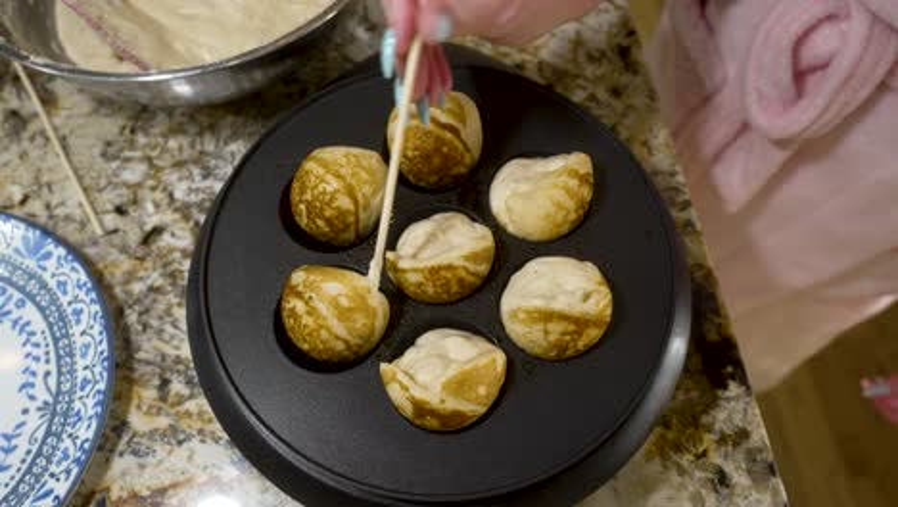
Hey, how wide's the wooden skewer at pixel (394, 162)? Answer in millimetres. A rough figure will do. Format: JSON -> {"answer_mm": 4}
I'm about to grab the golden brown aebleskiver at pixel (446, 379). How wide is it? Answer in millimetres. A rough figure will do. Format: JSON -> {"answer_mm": 56}
